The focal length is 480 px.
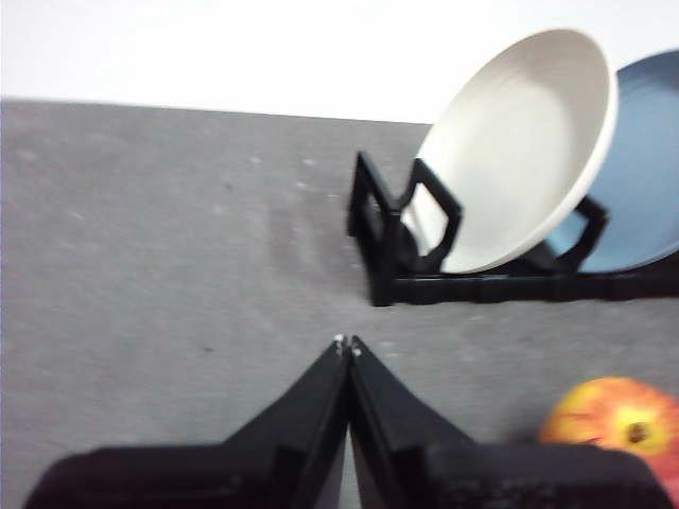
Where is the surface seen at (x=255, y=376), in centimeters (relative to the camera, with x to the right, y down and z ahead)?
(-5.5, 7.2, 28.5)

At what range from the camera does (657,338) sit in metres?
0.368

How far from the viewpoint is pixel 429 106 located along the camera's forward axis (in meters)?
0.812

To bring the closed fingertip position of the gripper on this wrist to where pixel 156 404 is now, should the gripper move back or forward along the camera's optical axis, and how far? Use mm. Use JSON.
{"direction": "forward", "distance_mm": 127}

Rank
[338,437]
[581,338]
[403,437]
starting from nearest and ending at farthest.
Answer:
1. [403,437]
2. [338,437]
3. [581,338]

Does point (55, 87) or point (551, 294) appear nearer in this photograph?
point (551, 294)

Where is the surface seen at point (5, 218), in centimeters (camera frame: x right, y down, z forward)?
(-28.1, -3.0, 39.7)

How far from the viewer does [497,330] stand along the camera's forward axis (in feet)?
1.163

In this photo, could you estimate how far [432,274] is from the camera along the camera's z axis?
0.370 meters

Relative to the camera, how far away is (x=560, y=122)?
353 millimetres

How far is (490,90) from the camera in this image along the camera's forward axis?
1.394ft

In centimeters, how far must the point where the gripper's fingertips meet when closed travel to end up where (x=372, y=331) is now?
20.5

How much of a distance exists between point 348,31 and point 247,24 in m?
0.148

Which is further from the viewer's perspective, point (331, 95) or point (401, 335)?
point (331, 95)

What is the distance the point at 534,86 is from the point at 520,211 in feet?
0.351

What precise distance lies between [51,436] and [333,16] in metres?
0.659

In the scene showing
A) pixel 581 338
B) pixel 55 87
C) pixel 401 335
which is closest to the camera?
pixel 401 335

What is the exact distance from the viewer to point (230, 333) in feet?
1.030

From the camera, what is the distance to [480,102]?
1.429 ft

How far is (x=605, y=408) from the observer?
0.210 m

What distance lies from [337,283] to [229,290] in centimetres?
8.3

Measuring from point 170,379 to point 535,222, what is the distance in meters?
0.257

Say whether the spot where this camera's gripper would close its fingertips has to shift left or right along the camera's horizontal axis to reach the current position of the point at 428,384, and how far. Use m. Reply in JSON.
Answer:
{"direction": "right", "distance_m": 0.050}

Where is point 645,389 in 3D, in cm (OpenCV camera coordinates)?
(13.3, 6.0, 21.6)

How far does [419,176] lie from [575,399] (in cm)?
24.2

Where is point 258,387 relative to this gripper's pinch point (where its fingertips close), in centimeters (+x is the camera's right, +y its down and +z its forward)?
(-5.1, 5.0, 14.6)
